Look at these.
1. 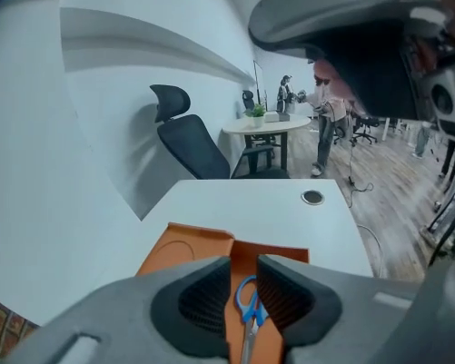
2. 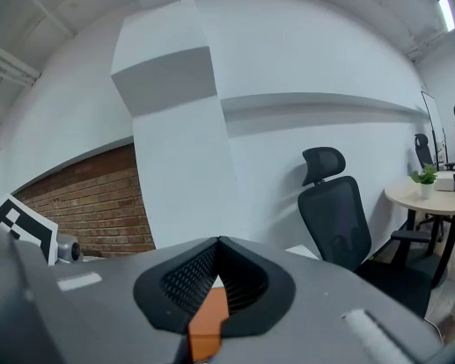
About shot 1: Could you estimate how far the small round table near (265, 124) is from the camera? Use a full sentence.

Along the camera's viewing axis, the small round table near (265, 124) is 123.9 cm out.

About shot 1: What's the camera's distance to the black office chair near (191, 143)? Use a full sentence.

The depth of the black office chair near (191, 143) is 73.7 cm.

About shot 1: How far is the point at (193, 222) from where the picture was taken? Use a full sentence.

The camera sees the point at (193, 222) at a depth of 36.6 cm.

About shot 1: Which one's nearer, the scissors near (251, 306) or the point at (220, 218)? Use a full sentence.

Checking the scissors near (251, 306) against the point at (220, 218), the one with less depth is the scissors near (251, 306).

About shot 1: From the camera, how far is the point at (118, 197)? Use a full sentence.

Looking through the camera, the point at (118, 197) is about 35.2 cm away.

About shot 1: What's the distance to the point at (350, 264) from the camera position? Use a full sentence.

Measured from the camera, the point at (350, 264) is 16.8 cm away.

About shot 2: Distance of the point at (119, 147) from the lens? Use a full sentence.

Relative to the camera, the point at (119, 147) sits at a depth of 66.5 cm.

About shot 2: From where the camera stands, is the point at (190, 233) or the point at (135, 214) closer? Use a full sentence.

Comparing the point at (190, 233) and the point at (135, 214), the smaller distance from the camera belongs to the point at (190, 233).

